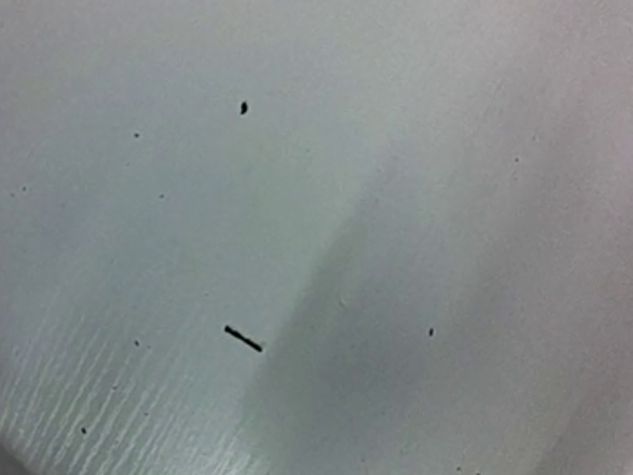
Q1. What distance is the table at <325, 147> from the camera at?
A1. 20.1 centimeters

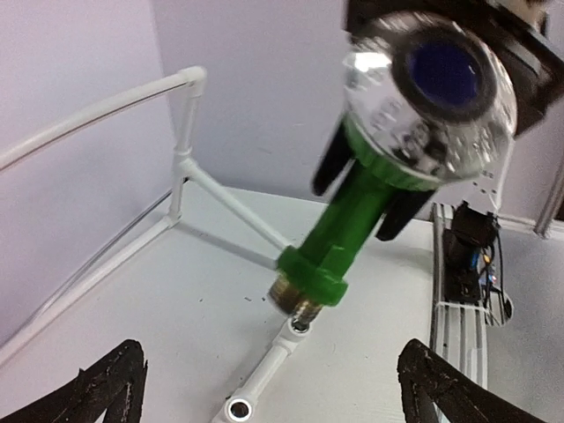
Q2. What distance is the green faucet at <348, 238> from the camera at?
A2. 10.3 centimeters

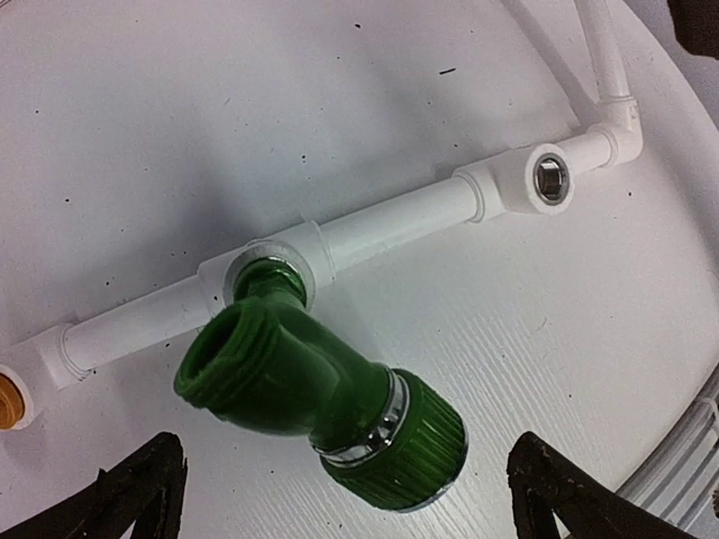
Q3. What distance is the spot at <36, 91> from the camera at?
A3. 21.9 centimeters

